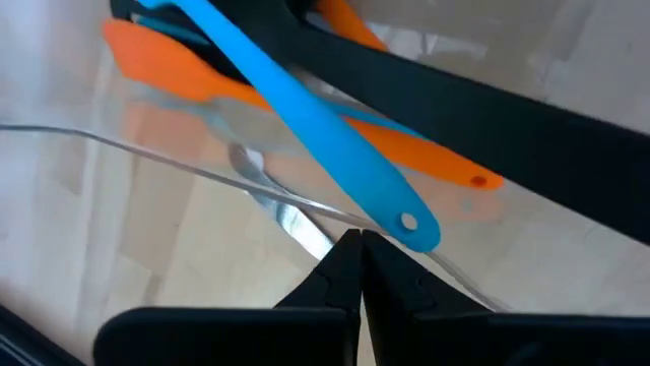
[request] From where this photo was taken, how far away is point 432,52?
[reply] 16.2 centimetres, roughly.
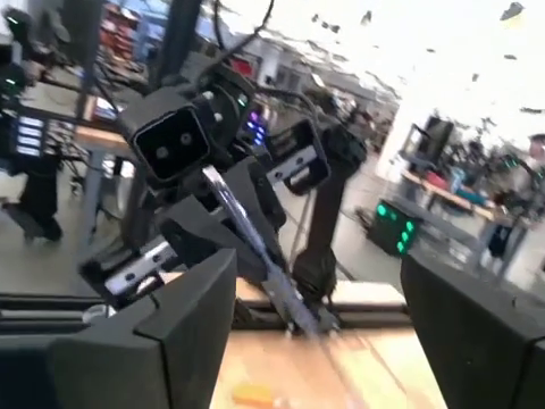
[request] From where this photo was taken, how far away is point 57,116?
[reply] 166.5 centimetres, roughly.
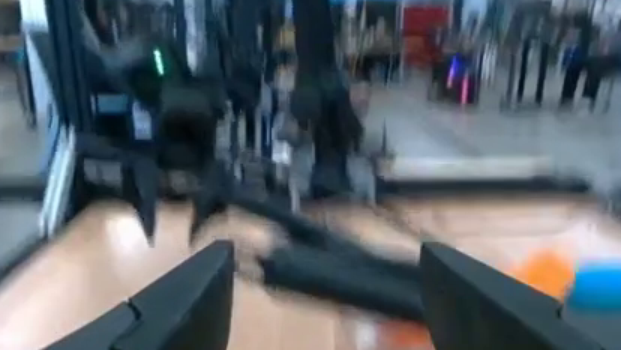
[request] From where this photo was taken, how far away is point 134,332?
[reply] 6.3 centimetres, roughly.
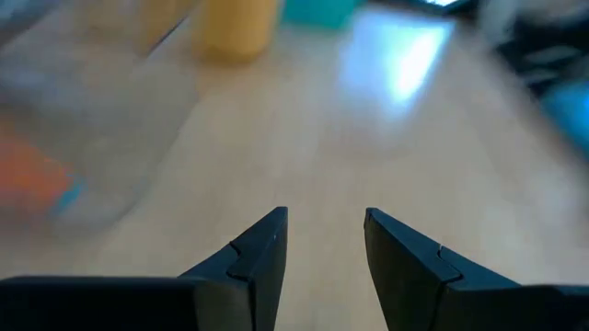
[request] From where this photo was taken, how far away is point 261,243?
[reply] 7.5 centimetres, roughly.
